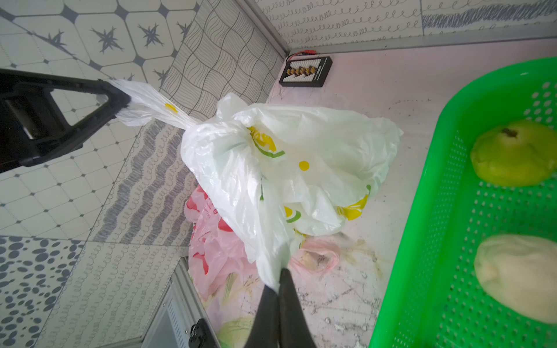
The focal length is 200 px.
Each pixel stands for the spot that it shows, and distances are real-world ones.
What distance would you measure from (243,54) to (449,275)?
24.96 inches

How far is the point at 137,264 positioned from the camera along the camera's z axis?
565 mm

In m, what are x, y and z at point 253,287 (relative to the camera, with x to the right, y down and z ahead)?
(-0.049, 0.244, 0.435)

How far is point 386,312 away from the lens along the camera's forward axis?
0.670 feet

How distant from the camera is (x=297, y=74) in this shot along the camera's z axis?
0.52 meters

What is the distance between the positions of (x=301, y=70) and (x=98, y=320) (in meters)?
0.85

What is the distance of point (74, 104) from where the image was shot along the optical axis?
0.38 meters

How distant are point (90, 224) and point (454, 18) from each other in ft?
2.73

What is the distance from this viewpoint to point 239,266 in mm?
432

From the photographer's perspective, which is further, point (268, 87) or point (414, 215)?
point (268, 87)

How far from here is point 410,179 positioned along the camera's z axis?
306 millimetres

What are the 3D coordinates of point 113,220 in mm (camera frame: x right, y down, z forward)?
(-408, 118, 488)

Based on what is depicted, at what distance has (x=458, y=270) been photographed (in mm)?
247

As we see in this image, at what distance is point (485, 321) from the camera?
22.0cm

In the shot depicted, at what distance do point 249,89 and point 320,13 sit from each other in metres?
0.27

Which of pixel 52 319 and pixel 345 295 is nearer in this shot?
pixel 345 295

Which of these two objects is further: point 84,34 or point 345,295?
point 84,34

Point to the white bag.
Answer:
(301, 144)
